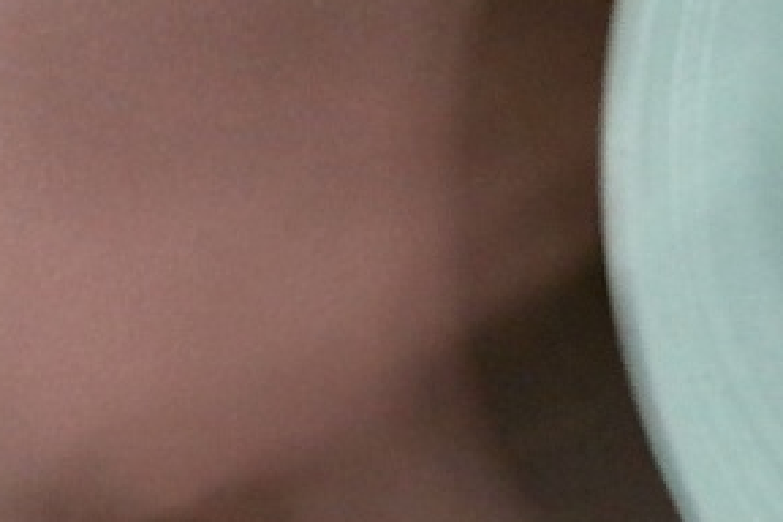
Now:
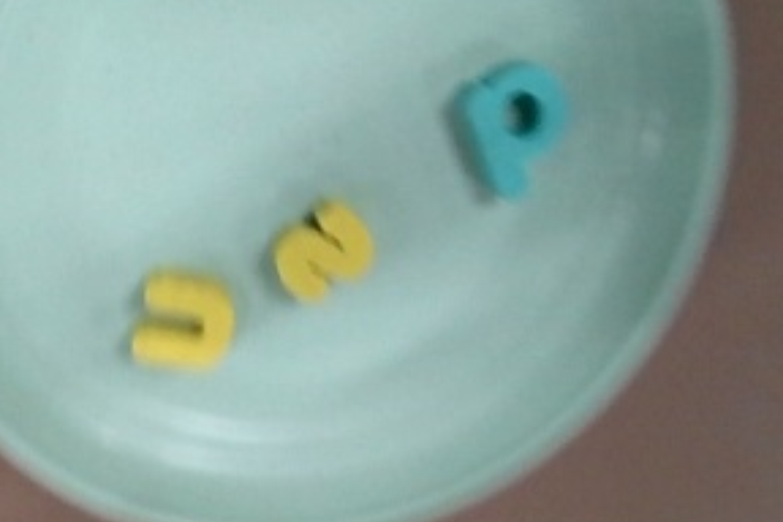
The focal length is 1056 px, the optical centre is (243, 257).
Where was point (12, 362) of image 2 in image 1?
[759, 492]
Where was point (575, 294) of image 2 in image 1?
out of view
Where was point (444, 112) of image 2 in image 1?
out of view
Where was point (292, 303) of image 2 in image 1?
out of view
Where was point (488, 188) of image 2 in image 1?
out of view
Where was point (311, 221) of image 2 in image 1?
out of view
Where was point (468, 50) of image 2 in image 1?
out of view
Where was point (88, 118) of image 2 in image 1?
out of view
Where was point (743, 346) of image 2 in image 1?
out of view
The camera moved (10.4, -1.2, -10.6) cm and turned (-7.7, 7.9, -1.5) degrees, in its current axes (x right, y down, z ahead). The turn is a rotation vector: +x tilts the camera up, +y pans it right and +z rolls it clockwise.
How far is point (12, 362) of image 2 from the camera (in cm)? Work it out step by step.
Match in image 1: (759, 492)
Lens distortion: small
Without the rotation = (759, 492) rotated by (7.7, -7.9, 1.5) degrees = (577, 348)
Parallax in x = 577 - 12 = 565 px
Pixels from centre = 577 - 243 = 334 px
Depth = (focal length · move right - pixels from centre · move ahead) / parallax = (1056 · 10.4 - 334 · (-10.6)) / 565 = (10982.4 - (-3540.4)) / 565 = 14522.8 / 565 = 25.7 cm
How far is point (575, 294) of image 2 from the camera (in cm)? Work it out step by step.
Match in image 1: out of view, so can't triangulate
Depth ≈ 27.9 cm
